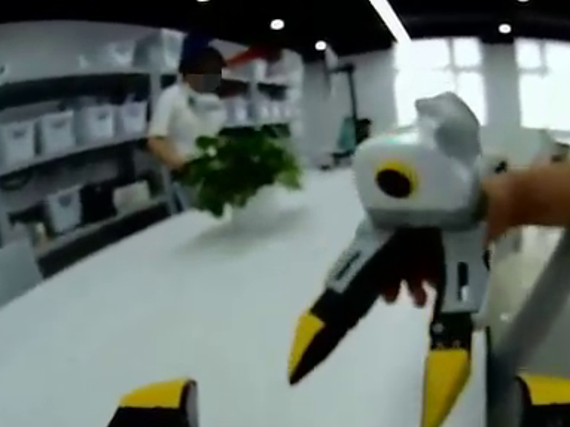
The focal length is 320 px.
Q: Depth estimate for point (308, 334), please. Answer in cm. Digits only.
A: 19.1
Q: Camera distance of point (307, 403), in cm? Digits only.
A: 28.8
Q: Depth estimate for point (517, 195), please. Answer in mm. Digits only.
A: 229
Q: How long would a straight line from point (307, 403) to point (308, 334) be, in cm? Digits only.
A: 15.5
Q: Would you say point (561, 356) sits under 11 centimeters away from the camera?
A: No.
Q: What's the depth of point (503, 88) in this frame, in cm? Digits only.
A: 373.2
